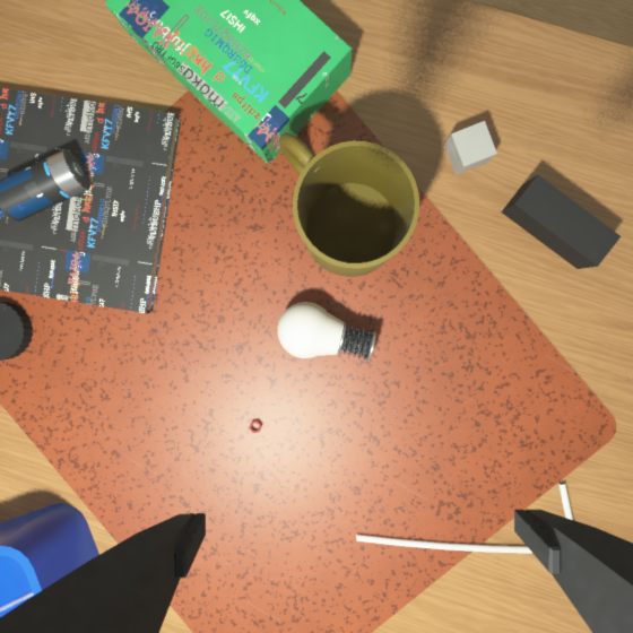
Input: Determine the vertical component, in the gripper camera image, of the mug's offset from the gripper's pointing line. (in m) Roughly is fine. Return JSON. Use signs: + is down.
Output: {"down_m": -0.13}
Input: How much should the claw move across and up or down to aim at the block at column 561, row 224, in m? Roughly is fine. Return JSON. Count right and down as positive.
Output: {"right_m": 0.17, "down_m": -0.11}
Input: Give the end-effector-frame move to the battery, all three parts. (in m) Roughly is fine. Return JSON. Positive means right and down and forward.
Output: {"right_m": -0.21, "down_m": -0.14, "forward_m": 0.27}
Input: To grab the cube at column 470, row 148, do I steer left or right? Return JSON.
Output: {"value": "right"}
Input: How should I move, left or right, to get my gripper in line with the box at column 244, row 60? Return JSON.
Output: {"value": "left"}
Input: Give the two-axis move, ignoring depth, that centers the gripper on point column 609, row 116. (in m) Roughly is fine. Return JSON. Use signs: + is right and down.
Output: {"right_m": 0.23, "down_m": -0.20}
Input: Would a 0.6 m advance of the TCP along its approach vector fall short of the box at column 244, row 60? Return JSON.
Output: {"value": false}
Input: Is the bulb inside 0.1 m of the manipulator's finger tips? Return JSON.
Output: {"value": false}
